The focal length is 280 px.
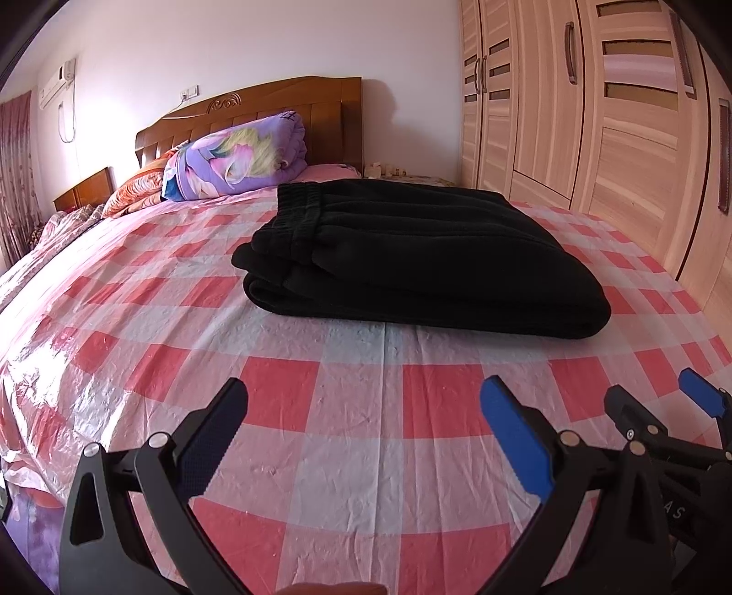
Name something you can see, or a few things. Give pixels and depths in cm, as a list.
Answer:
- headboard (256, 115): 140.9 cm
- rolled floral quilt (238, 156): 104.4 cm
- bed (137, 348): 20.9 cm
- black pants (412, 256): 18.5 cm

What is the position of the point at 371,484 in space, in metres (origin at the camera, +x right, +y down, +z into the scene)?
(0.004, 0.098, 0.129)

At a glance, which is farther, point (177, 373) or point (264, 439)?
point (177, 373)

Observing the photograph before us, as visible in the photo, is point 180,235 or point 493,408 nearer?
point 493,408

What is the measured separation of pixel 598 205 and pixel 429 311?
0.653 meters

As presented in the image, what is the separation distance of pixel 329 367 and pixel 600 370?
226 mm

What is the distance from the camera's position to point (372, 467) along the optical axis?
138 millimetres

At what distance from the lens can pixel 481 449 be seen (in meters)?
0.141

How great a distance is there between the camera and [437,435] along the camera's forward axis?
0.152 meters

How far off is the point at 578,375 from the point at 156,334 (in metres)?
0.384

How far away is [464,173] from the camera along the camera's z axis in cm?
156.9

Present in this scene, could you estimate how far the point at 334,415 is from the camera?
0.166 metres

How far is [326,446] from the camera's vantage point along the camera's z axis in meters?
0.149

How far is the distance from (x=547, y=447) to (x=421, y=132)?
6.261 ft

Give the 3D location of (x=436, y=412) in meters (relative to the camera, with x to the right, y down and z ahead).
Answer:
(0.045, 0.070, 0.165)

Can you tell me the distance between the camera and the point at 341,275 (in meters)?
0.190

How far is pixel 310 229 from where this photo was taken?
0.665 feet

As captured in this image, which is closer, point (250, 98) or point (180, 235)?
point (180, 235)
